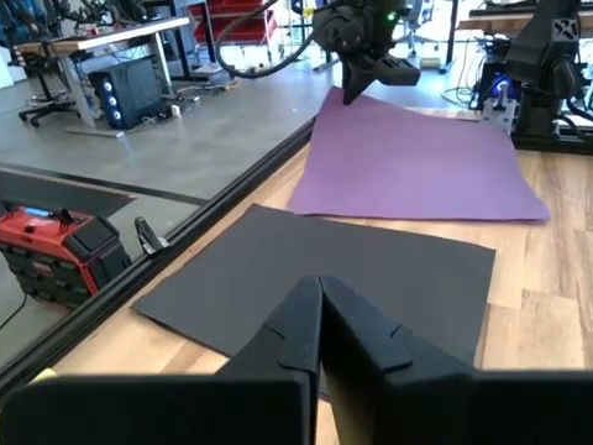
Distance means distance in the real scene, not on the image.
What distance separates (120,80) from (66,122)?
103.5 cm

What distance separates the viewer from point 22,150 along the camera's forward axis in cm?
325.8

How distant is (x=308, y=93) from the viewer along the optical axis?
3820 millimetres

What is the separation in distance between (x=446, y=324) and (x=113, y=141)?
3378mm

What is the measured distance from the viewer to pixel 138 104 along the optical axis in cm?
336.7

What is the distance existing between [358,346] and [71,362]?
0.368m

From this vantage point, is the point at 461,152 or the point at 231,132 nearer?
the point at 461,152

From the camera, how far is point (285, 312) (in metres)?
0.081

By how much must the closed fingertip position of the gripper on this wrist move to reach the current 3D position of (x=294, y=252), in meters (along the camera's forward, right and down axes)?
(0.344, -0.010, 0.014)

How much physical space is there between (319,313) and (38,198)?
2.867 m

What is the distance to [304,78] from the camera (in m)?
4.341

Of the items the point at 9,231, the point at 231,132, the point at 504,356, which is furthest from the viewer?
the point at 231,132

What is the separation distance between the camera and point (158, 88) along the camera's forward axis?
3.502 metres

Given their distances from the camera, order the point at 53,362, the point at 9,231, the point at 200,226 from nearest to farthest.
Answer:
the point at 53,362, the point at 200,226, the point at 9,231

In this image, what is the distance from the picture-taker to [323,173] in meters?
0.614

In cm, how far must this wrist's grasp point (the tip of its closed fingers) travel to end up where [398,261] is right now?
33.0

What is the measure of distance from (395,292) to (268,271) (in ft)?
0.440

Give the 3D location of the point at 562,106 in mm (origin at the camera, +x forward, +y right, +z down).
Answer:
(599, 394, -171)

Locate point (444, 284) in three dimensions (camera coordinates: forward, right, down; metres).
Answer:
(0.388, 0.142, 0.060)

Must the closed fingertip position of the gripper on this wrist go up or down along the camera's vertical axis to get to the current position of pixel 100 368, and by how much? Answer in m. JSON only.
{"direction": "down", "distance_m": 0.108}

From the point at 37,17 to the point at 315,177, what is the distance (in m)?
3.677

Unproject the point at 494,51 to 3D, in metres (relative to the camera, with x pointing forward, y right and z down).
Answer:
(2.163, 1.061, -0.916)

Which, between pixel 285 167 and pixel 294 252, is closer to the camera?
pixel 294 252

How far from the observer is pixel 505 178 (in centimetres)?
54.8

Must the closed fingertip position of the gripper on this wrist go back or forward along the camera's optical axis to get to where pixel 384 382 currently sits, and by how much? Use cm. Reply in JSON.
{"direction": "back", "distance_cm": 5.1}

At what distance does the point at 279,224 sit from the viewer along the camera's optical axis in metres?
0.507

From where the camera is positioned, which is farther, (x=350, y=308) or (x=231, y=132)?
(x=231, y=132)
